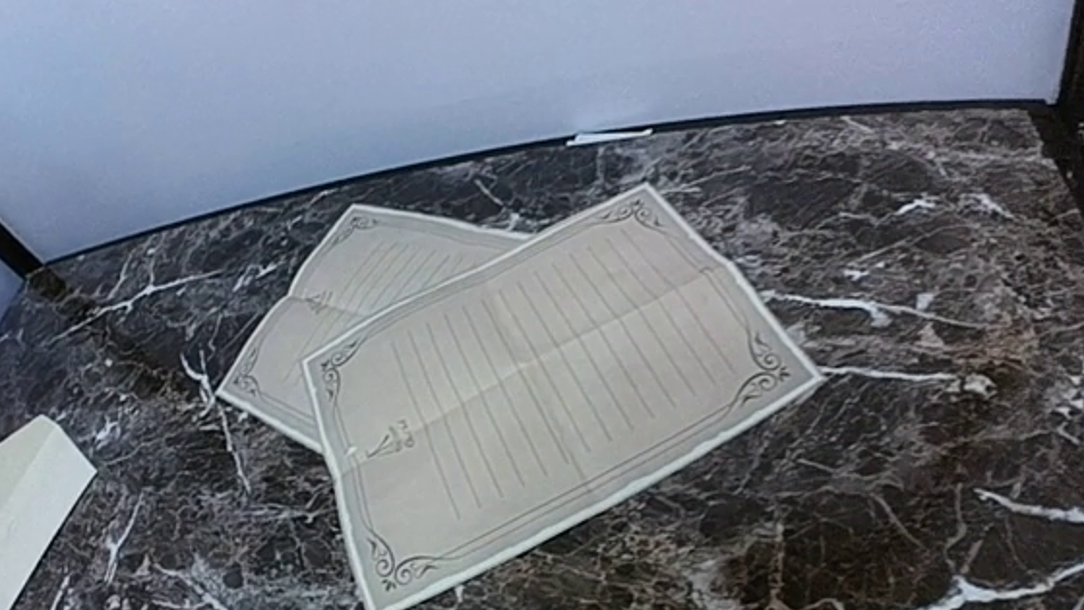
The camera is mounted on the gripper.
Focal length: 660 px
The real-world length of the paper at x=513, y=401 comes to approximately 255 millimeters.
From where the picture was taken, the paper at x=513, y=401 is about 353 millimeters away.
